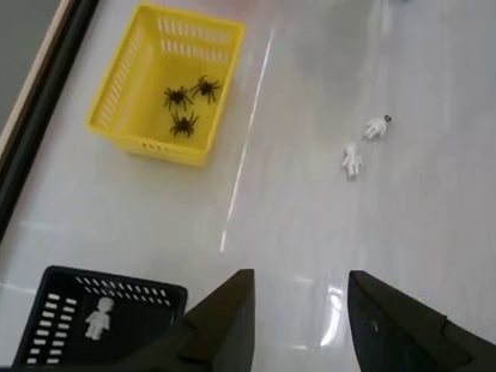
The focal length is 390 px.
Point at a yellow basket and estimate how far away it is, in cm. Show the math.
Pixel: (165, 81)
Opposite edges: (109, 66), (225, 98)
Size in pixels = √((225 − 109)² + (98 − 66)²) = 120 px
Actual size ≈ 11.6 cm
Depth = focal length × actual size ÷ size in pixels = 390 × 11.6 ÷ 120 = 37.7 cm
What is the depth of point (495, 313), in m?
0.361
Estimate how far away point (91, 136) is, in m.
0.397
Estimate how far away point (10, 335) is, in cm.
33.1
